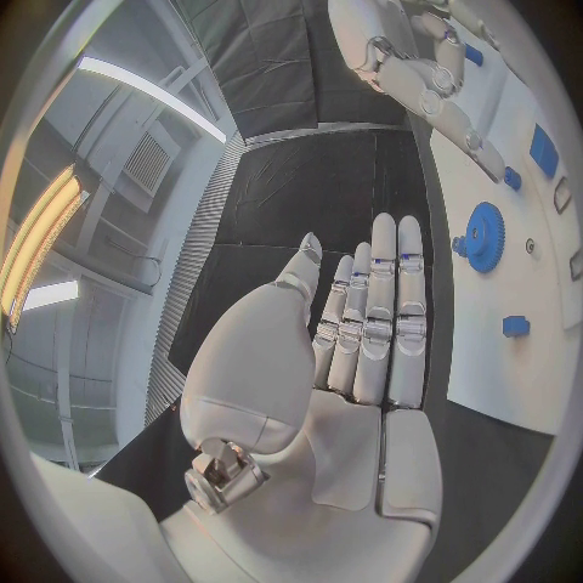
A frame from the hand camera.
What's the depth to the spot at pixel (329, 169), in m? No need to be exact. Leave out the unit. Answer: 0.85
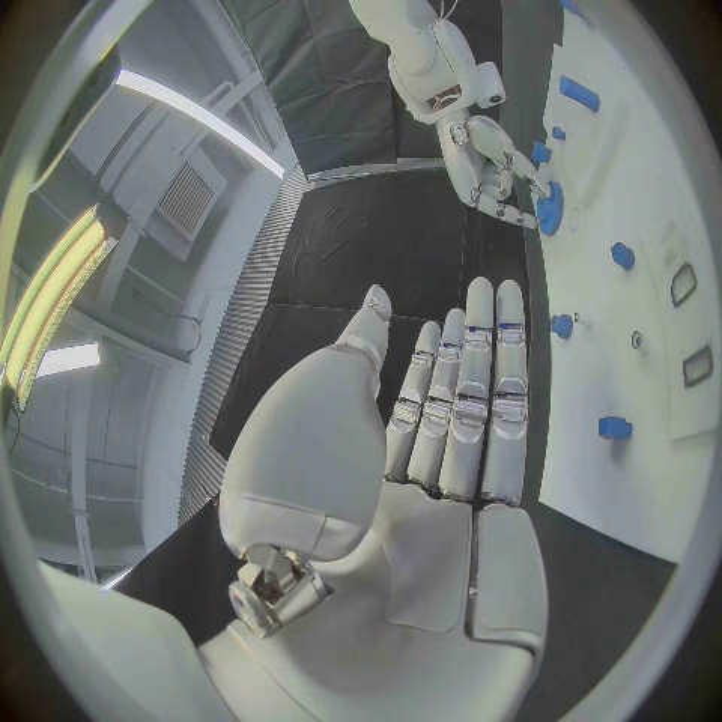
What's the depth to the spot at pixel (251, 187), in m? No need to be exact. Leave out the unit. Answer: 1.52
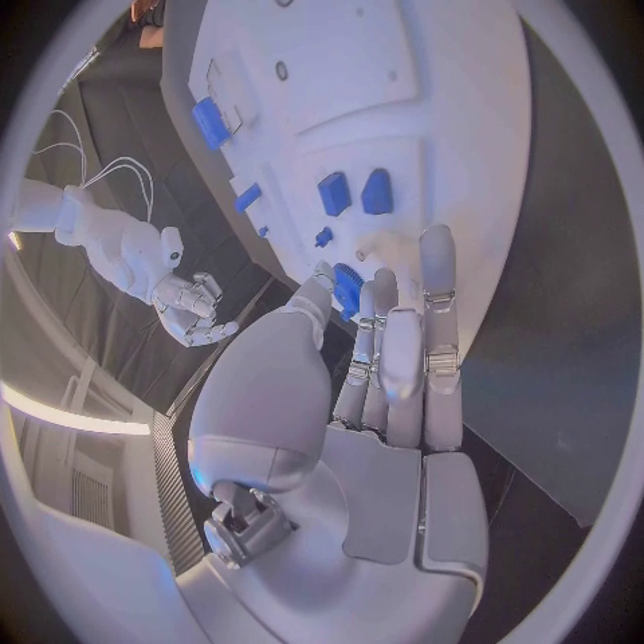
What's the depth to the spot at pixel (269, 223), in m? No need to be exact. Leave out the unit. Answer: 0.27
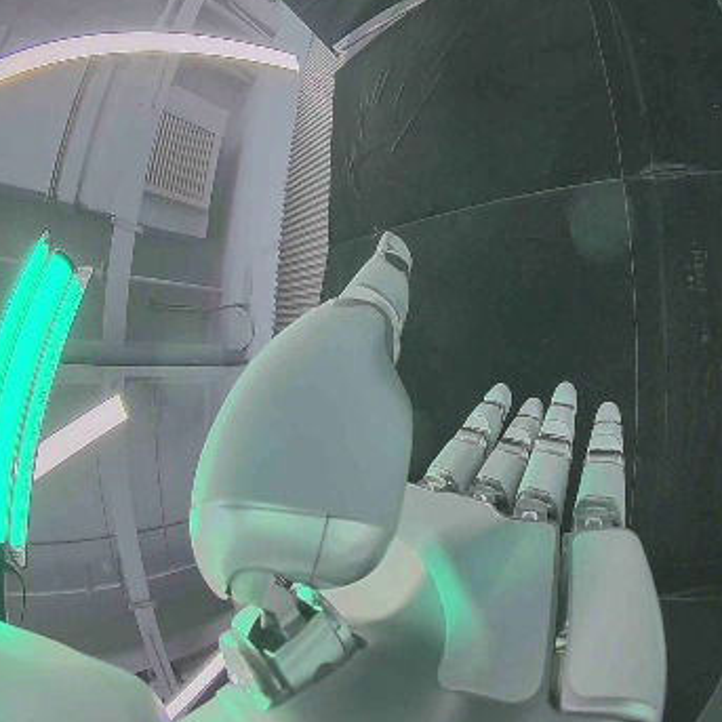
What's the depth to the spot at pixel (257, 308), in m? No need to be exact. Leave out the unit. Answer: 1.61
